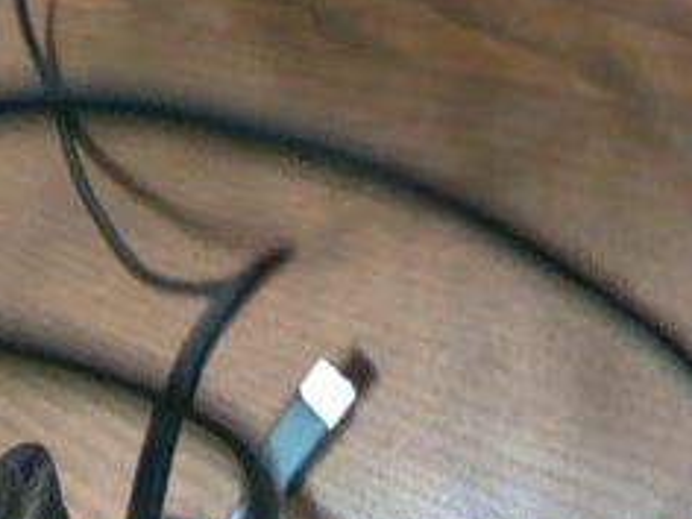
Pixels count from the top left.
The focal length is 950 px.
Question: So which is further, point (x=494, y=277) or point (x=215, y=186)? Answer in a sentence.
Answer: Point (x=215, y=186) is the more distant one.

Question: What depth does the camera see point (x=605, y=136) at? Answer in a sentence.
Answer: It's roughly 25.2 cm from the lens.

Question: distance from camera to point (x=658, y=476)? Tell me briefly.
Answer: Roughly 22.9 cm from the viewpoint.

Question: From the camera's point of view, how much farther is point (x=543, y=65) than point (x=649, y=467)? Tell me briefly.
Answer: Roughly 3.5 cm.

Question: what depth is point (x=623, y=271) at
Tell me briefly.
Answer: Maybe 24.2 cm.

